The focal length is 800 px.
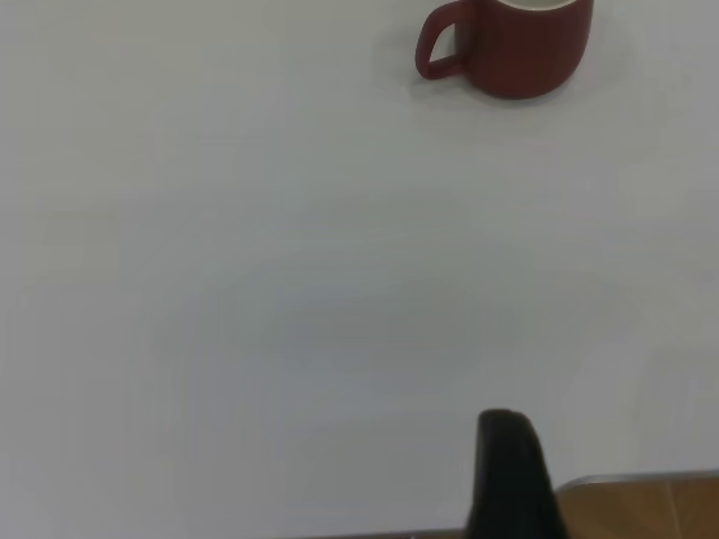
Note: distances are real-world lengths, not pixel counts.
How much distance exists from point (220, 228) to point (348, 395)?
147 millimetres

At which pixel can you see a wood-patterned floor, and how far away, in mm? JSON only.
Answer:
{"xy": [680, 534], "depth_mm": 1247}

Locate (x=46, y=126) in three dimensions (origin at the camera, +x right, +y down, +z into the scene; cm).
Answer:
(-22.4, -10.2, 58.3)

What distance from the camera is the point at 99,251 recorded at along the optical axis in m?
0.535

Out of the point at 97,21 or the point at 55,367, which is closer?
the point at 55,367

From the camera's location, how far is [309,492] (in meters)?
0.457

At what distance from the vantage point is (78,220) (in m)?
0.546

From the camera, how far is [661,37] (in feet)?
1.961

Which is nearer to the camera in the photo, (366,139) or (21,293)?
(21,293)

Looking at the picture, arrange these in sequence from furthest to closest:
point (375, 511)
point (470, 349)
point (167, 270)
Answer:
point (167, 270) → point (470, 349) → point (375, 511)

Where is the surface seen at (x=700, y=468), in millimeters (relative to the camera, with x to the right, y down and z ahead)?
(194, 114, 453)

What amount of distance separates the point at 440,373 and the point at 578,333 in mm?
90

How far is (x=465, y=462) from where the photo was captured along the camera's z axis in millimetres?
461

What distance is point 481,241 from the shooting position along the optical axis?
1.726 feet

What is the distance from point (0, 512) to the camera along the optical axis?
0.460 meters

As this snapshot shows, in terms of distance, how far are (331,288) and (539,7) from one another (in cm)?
23.9

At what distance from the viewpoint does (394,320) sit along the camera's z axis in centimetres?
50.3

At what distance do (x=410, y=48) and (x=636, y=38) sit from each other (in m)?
0.168
